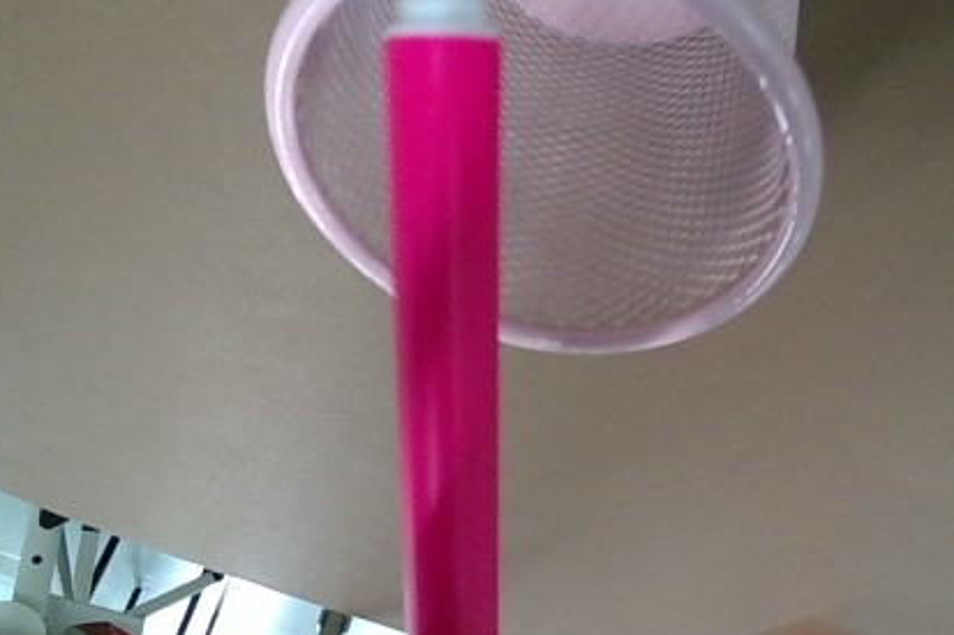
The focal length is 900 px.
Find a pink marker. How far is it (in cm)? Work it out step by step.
Position in the image: (446, 349)
Edge pixels: (398, 415), (497, 415)
Size in the image = 497 - 398 = 99 px
True size ≈ 1.2 cm
Depth = focal length × true size / size in the image = 900 × 1.2 / 99 = 10.9 cm
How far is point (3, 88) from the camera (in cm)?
28.7
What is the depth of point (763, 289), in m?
0.153
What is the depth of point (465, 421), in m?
0.107
